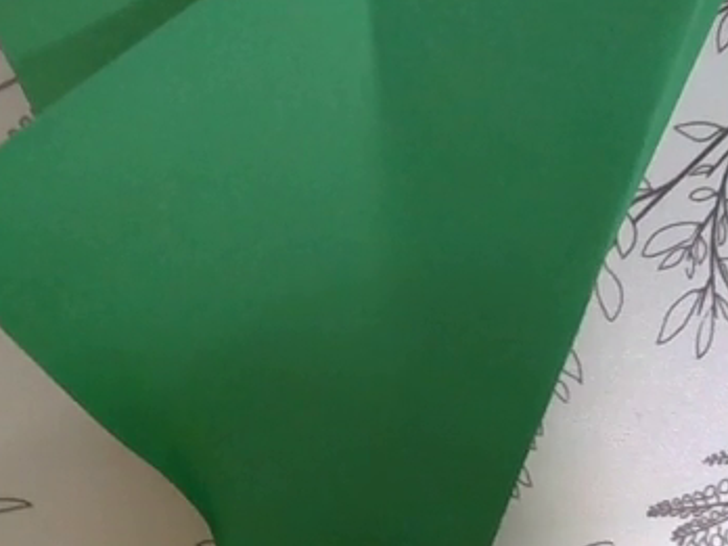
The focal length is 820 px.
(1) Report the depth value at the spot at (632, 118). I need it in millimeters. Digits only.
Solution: 93
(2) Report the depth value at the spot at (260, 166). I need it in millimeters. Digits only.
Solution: 91
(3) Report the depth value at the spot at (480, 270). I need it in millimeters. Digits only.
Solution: 95
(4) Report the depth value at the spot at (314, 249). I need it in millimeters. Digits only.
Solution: 93
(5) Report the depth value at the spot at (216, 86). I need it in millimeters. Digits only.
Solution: 89
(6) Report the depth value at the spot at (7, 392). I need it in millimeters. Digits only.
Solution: 97
